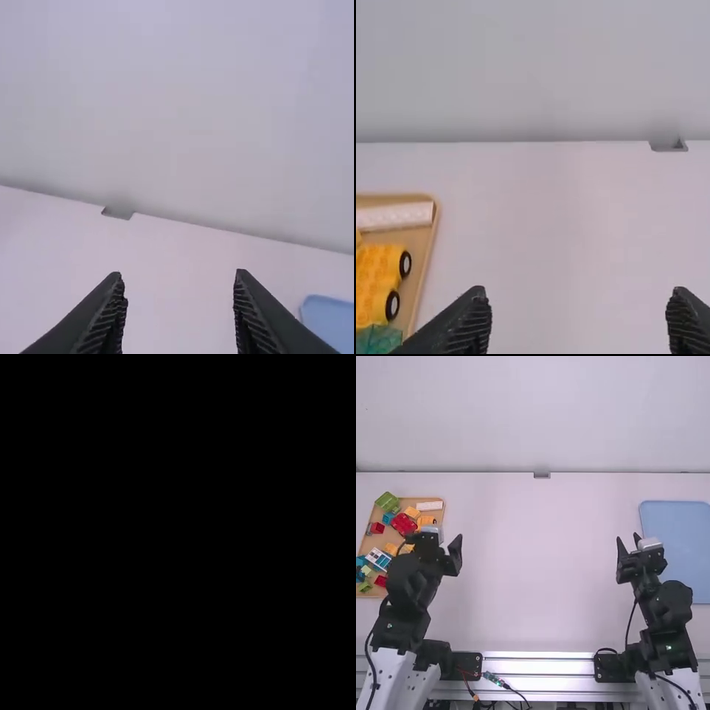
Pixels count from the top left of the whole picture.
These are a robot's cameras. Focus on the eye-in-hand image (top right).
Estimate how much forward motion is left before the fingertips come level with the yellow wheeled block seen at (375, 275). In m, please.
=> Looks like 0.199 metres.
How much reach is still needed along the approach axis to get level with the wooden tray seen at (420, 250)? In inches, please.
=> Approx. 10.0 inches.
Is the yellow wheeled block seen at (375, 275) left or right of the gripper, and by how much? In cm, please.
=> 20.9 centimetres left, approximately.
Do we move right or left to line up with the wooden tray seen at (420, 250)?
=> The answer is left.
